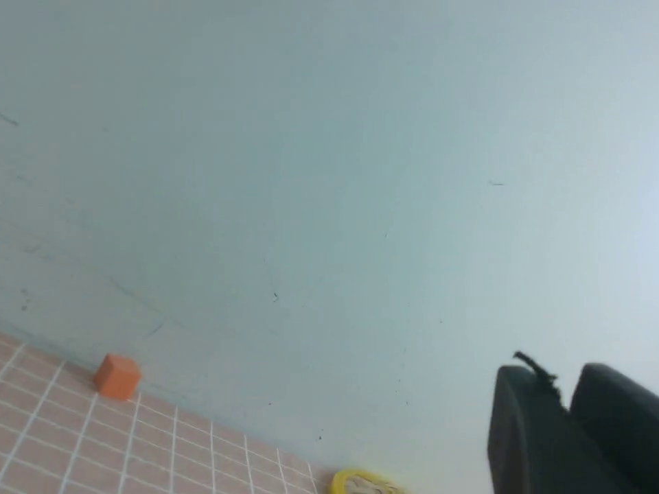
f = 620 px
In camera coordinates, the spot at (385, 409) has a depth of eighty-three centimetres.
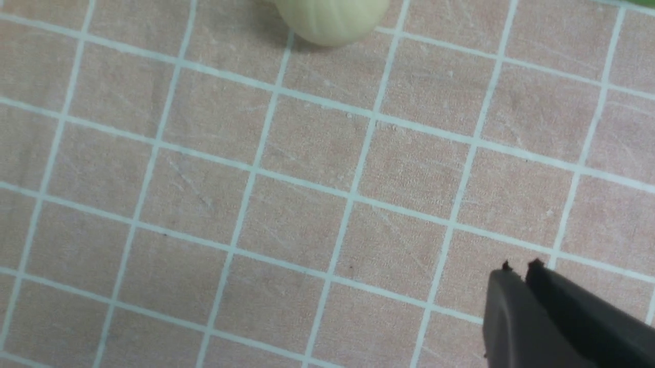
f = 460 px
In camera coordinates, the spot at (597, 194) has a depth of twenty-two centimetres.
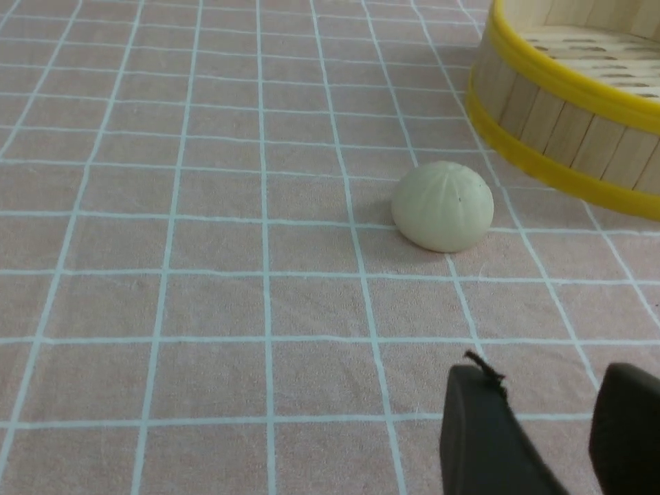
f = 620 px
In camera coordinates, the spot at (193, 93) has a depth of forty-two centimetres.
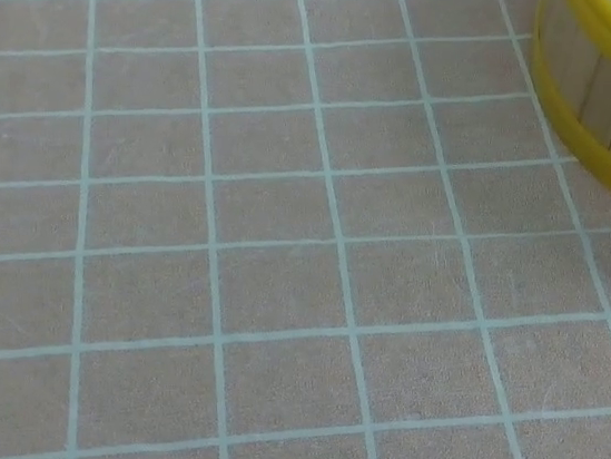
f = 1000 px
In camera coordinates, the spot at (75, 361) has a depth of thirty-four centimetres.
